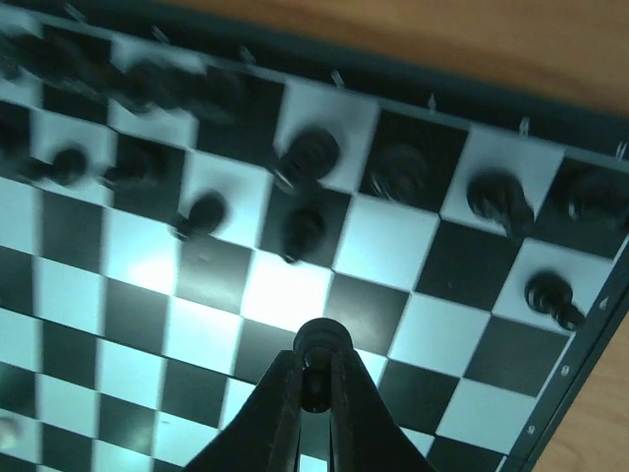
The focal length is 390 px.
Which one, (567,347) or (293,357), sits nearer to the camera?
(293,357)

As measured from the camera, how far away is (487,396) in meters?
0.159

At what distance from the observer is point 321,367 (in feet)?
0.298

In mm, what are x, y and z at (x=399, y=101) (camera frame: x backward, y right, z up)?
(-127, 28, 44)

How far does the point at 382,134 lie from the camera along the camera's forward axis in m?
0.131

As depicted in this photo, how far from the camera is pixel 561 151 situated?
0.125 metres

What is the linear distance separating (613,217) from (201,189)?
13.6cm

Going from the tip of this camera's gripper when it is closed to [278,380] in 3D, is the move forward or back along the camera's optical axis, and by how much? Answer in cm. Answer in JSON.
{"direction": "back", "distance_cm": 2.2}

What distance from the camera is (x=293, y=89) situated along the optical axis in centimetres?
13.1

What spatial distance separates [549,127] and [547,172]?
0.015 m

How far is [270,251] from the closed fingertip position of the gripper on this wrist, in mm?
64

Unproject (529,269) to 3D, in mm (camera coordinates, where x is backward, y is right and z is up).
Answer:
(-139, 78, -13)

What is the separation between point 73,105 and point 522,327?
0.190 metres

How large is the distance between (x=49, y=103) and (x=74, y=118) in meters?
0.011

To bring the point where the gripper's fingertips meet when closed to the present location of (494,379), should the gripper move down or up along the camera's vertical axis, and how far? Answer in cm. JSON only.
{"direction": "down", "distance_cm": 2.5}

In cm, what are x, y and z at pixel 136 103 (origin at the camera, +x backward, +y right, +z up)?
(-12.9, -6.0, 4.4)

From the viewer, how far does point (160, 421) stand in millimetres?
186

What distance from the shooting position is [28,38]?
0.387 ft

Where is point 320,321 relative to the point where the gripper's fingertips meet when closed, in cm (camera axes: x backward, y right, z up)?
(-0.7, 0.1, 1.1)

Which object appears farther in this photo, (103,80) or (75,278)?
(75,278)

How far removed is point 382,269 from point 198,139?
8.4 cm

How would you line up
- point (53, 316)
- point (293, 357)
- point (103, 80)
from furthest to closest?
point (53, 316) > point (103, 80) > point (293, 357)

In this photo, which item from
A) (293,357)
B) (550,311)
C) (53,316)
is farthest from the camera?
(53,316)

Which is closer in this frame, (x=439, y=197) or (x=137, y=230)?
(x=439, y=197)

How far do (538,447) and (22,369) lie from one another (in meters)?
0.244

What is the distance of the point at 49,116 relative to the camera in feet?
0.478

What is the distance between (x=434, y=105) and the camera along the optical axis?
0.414ft
